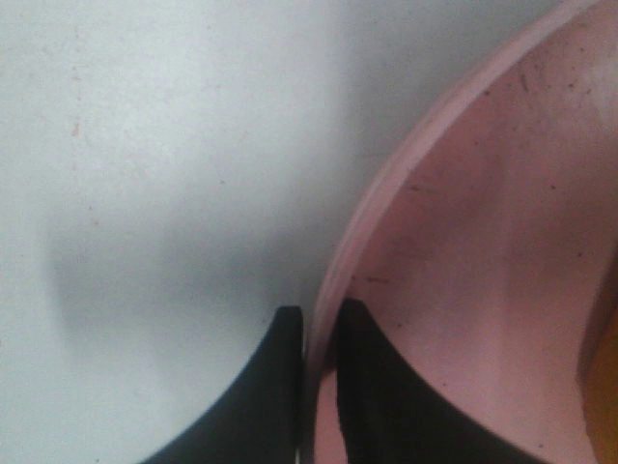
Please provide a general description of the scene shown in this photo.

The photo is a close-up view of the curved rim of a pink, dish-like object resting on a pale, greyish-white surface. Dark gripper fingers appear at the bottom, on either side of the rim. Part of an orange-brown object is visible at the right edge.

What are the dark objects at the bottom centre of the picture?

They appear to be the fingers of the gripper.

How long would a straight line from the pink plate at <463, 243> to pixel <562, 184> be (mm)?

26 millimeters

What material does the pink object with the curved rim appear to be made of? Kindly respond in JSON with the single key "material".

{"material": "plastic"}

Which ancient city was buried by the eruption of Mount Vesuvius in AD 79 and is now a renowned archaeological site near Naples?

Pompeii

